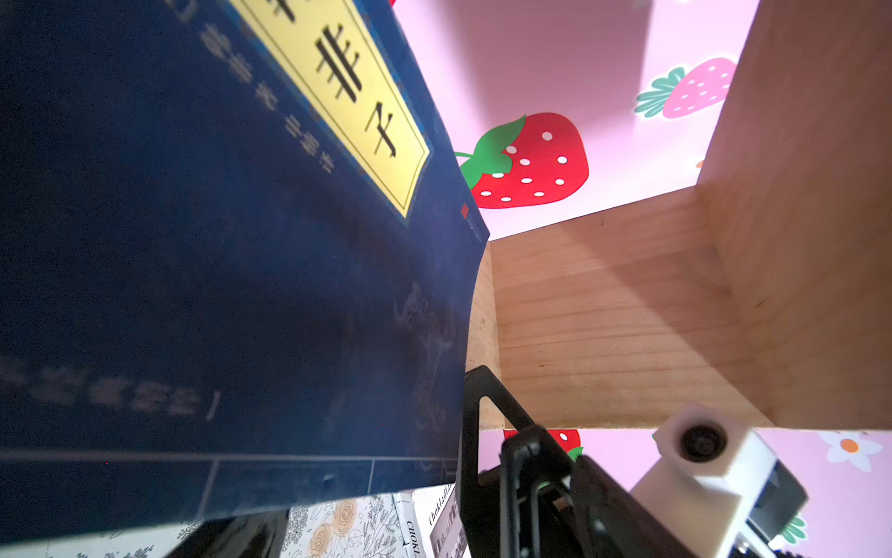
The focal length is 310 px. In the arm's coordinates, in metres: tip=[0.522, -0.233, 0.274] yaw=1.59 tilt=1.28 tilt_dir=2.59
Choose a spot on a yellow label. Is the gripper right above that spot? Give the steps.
Yellow label: pixel (314, 36)
Spot straight below the gripper: (375, 473)
Offset right in the picture ~ -0.068 m
Offset up in the picture ~ 0.098 m
Picture right, in the arm's axes = (cos(yaw), sin(yaw)) = (cos(1.59), sin(1.59)) = (-0.019, 1.000)
Picture up, in the arm's axes = (-sin(yaw), cos(yaw)) = (-1.000, -0.019)
Move = offset right * picture right + offset up * picture up = -0.068 * (-0.019, 1.000) + 0.098 * (-1.000, -0.019) = (-0.097, -0.070) m
New position = tip + move = (0.522, -0.233) + (-0.097, -0.070) = (0.425, -0.303) m
Distance to move = sqrt((-0.097)**2 + (-0.070)**2) = 0.120 m
Lined up (within 0.02 m)? 0.120 >= 0.02, so no
